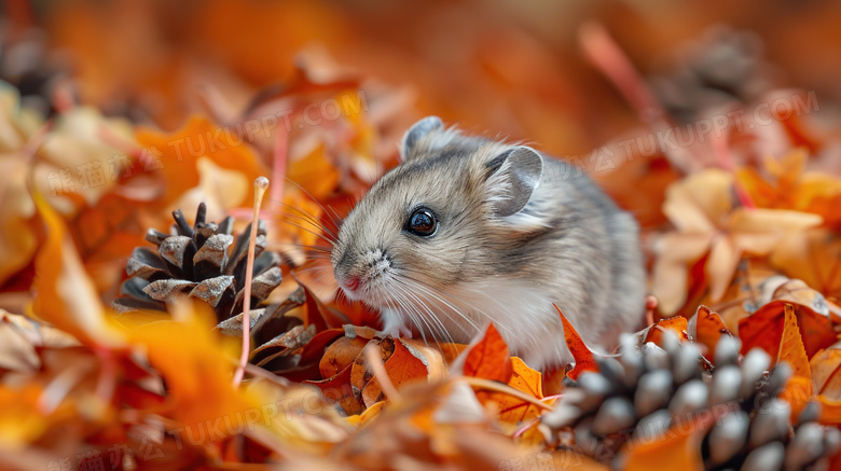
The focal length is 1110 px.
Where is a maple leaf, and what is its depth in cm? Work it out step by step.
Position in the image: (715, 236)
Opposite edges: (655, 268), (816, 215)
Size in the image = sqrt((816 - 655)^2 + (268 - 215)^2) = 169 px
Actual size ≈ 4.6 cm
Distance from the camera = focal length * actual size / size in the image = 1110 * 4.6 / 169 = 30.2 cm
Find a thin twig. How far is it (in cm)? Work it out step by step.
Position in the image: (247, 285)
Opposite edges: (238, 386), (260, 177)
Size in the image = sqrt((260 - 238)^2 + (386 - 177)^2) = 210 px
Actual size ≈ 4.8 cm
Distance from the camera = focal length * actual size / size in the image = 1110 * 4.8 / 210 = 25.4 cm
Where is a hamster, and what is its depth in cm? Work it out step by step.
Position in the image: (491, 248)
Opposite edges: (348, 213), (644, 285)
Size in the image = sqrt((644 - 348)^2 + (285 - 213)^2) = 305 px
Actual size ≈ 7.5 cm
Distance from the camera = focal length * actual size / size in the image = 1110 * 7.5 / 305 = 27.3 cm
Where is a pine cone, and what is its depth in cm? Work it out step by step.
Position in the image: (198, 267)
Opposite edges: (129, 274), (280, 259)
Size in the image = sqrt((280 - 129)^2 + (274 - 259)^2) = 152 px
Actual size ≈ 3.5 cm
Distance from the camera = focal length * actual size / size in the image = 1110 * 3.5 / 152 = 25.6 cm
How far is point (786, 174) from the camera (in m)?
0.310
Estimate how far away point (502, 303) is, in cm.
27.4
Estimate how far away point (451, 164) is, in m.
0.280
